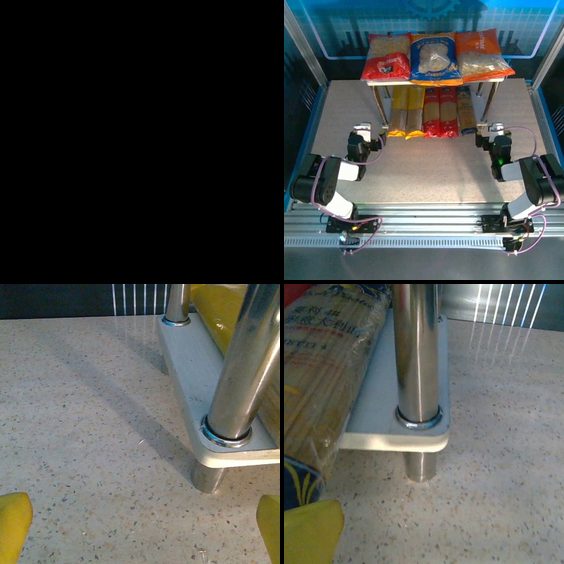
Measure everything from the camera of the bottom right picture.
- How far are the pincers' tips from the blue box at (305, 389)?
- 9.4 cm in a straight line.
